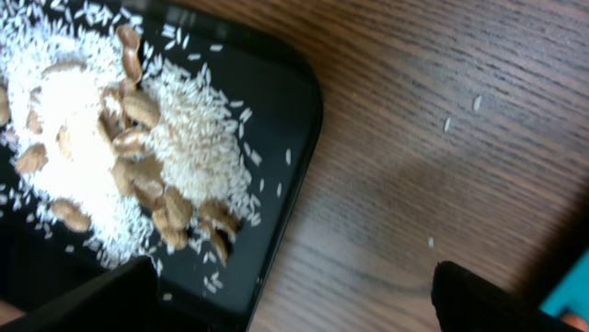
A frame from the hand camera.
how far is the black tray @ (x=262, y=74) in front of gripper along the direction its pointing
Reply in plain English. Answer: The fingertips would draw even with the black tray @ (x=262, y=74) after a forward move of 7.4 cm.
What's the horizontal offset of the black tray @ (x=262, y=74) from the tool tip in this view? Reply in plain English. Answer: The horizontal offset in the image from the tool tip to the black tray @ (x=262, y=74) is 1.5 cm left.
